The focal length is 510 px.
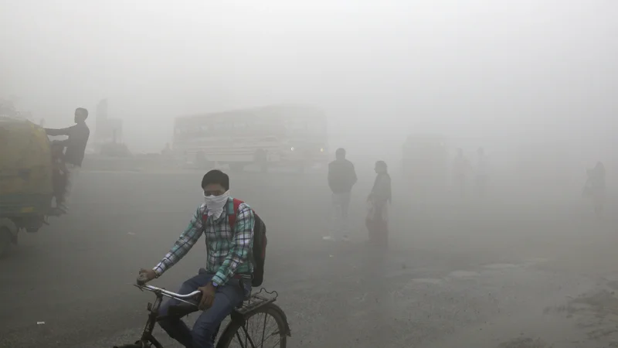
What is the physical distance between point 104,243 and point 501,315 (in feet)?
21.1

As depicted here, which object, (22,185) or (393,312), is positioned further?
(22,185)

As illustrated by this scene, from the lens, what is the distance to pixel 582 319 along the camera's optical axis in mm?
5449

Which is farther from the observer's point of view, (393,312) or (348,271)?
(348,271)

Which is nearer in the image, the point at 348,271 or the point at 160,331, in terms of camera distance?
the point at 160,331

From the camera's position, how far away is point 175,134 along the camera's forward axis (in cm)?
2433

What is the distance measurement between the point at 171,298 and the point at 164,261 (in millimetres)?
244

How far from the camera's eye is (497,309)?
582 cm

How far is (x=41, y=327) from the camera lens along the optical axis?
4.78 meters

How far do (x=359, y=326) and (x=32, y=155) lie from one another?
5.18 meters

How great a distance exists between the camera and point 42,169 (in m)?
7.34

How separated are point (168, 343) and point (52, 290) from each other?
2.29 metres

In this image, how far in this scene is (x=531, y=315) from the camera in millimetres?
5594

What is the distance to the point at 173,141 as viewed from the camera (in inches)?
961

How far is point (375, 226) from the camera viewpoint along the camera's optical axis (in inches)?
392

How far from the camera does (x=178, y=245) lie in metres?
3.40

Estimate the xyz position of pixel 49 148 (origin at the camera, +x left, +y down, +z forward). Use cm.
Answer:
(380, -37, 746)

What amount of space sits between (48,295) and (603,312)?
6.25 meters

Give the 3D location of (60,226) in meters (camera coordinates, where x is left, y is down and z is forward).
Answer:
(4.62, 0.98, 9.50)

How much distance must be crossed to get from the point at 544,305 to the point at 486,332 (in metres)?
1.37

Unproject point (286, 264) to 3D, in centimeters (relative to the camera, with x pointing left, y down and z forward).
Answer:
(35, 144, 815)

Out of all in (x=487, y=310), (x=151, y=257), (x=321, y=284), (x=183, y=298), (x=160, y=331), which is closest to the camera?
(x=183, y=298)

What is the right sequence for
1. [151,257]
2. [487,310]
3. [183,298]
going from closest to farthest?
[183,298] < [487,310] < [151,257]
